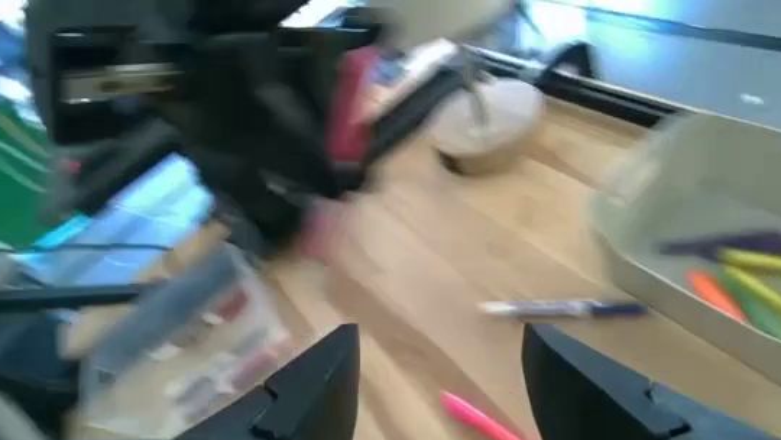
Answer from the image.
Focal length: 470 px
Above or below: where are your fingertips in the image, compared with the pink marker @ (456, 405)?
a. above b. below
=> a. above
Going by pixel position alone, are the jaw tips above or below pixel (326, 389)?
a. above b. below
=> a. above
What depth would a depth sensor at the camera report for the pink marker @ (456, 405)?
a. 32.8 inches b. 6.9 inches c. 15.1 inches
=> c. 15.1 inches
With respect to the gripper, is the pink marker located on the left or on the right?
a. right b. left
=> a. right
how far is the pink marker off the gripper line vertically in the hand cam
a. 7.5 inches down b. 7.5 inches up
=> a. 7.5 inches down
